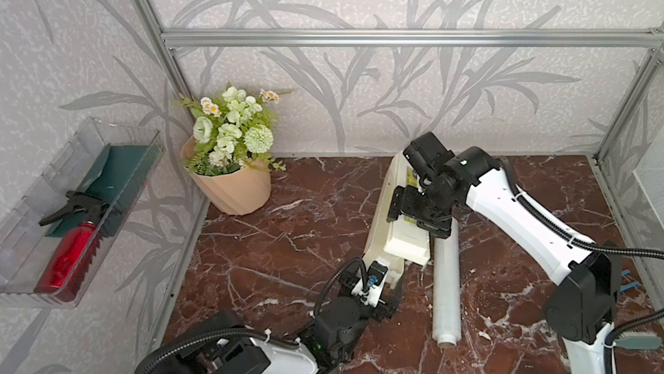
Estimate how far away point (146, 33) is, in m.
0.925
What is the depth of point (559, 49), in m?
1.020
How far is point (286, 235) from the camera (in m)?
1.051
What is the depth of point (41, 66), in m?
0.657
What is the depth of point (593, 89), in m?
1.110
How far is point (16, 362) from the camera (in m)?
0.619
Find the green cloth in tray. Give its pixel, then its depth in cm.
(120, 168), 77.1 cm
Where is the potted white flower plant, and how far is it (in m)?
(227, 149), 0.881 m
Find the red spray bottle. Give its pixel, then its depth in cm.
(75, 257), 58.7 cm
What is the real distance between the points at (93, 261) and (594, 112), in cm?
122.4
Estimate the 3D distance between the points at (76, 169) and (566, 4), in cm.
106.6
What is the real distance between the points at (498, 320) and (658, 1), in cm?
80.4
